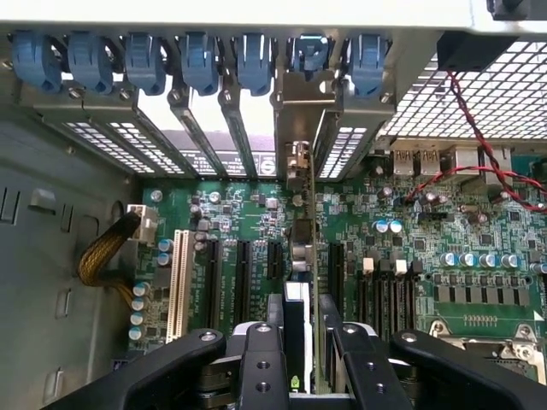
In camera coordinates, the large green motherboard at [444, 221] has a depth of 22.9 centimeters.
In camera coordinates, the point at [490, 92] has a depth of 15.0 centimeters.
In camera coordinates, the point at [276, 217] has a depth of 23.2 centimeters.
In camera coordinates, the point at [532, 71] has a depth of 13.4 centimeters.
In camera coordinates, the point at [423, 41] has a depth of 11.5 centimeters.
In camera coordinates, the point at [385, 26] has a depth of 9.0 centimeters.
